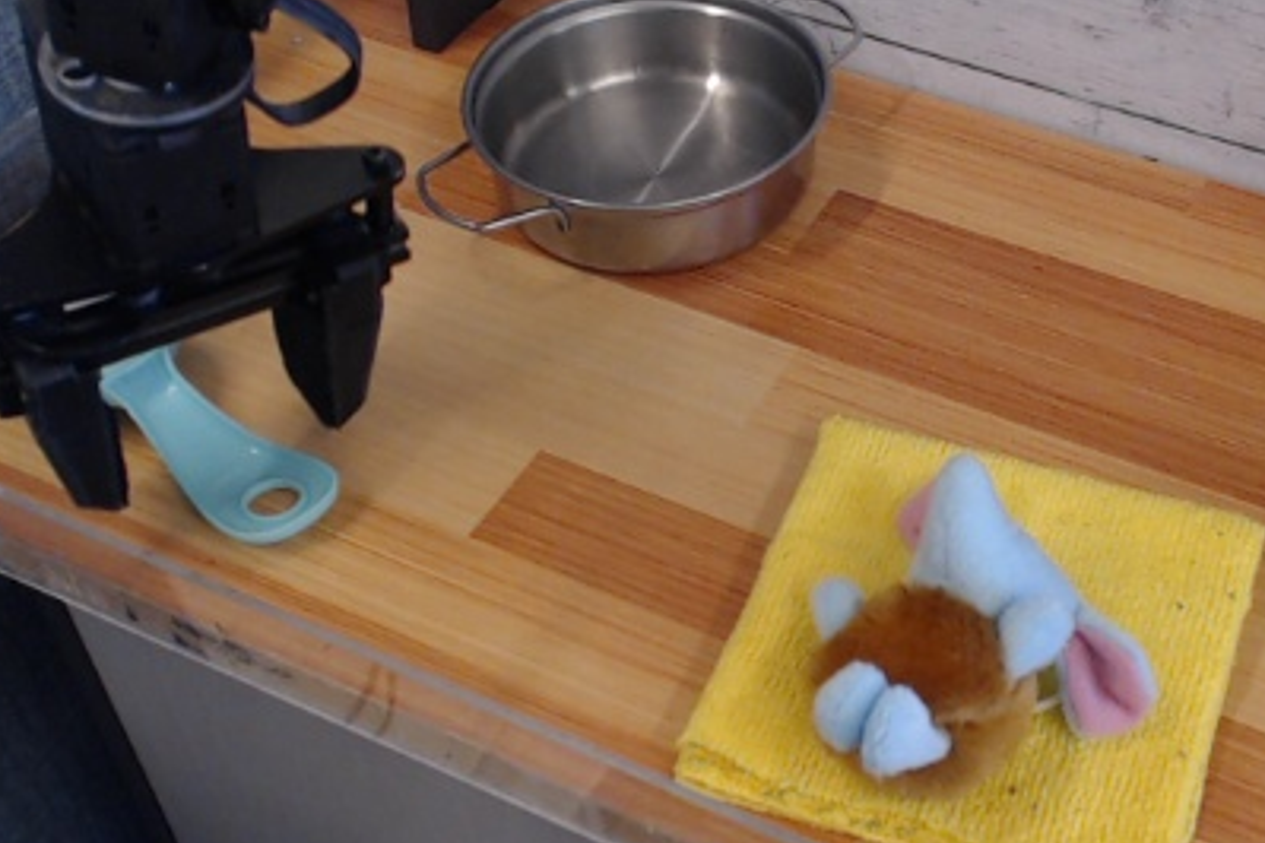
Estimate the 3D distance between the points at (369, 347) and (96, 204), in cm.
7.2
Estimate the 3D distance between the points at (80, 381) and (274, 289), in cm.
4.8
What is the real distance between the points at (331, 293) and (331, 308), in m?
0.005
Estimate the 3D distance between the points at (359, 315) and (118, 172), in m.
0.073
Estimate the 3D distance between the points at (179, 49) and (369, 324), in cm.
9.6
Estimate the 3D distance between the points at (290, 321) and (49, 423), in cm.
7.0
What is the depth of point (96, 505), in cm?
42.9
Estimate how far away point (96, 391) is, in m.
0.405
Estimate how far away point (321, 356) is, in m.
0.449
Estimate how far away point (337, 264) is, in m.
0.428
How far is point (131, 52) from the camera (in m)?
0.364
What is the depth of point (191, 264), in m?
0.401
